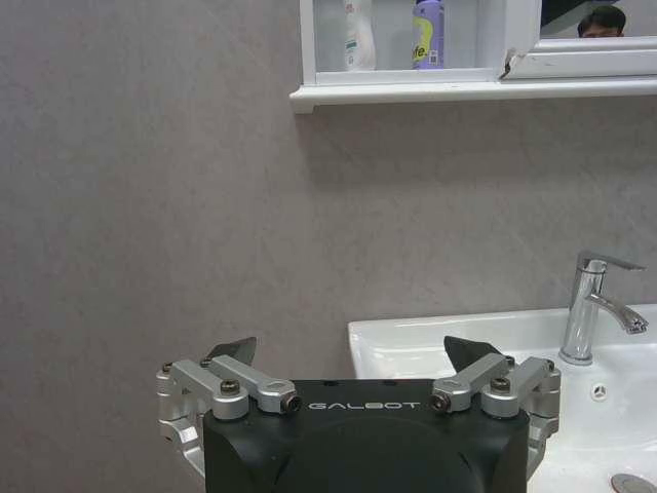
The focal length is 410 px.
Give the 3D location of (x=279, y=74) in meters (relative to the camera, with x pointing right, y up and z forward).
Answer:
(-0.080, 0.281, 0.639)

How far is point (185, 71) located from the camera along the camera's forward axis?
0.630 meters

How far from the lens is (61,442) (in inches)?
29.64

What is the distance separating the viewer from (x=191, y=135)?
2.135 ft

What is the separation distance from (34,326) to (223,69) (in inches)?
21.49

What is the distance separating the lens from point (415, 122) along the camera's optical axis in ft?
2.182

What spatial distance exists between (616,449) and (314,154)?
671 mm

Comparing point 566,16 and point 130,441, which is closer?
point 566,16

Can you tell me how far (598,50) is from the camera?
0.551 metres

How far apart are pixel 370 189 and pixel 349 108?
135 mm

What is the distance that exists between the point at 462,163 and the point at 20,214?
73.8 centimetres

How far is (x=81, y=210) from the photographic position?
665 mm

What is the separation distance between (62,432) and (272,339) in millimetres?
433

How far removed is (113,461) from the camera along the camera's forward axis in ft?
2.527

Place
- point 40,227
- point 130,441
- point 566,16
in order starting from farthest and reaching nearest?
point 130,441 > point 40,227 > point 566,16

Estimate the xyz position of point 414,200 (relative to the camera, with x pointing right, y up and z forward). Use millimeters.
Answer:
(144, 87, 694)

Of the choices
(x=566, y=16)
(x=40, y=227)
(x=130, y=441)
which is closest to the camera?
(x=566, y=16)

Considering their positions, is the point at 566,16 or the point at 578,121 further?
the point at 578,121

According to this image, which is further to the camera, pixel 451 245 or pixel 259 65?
pixel 451 245

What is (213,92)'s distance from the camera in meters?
0.639

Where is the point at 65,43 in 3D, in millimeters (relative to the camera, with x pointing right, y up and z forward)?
(-403, 317, 612)

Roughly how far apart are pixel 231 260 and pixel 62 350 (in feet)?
1.133

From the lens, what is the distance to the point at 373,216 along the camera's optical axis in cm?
69.6
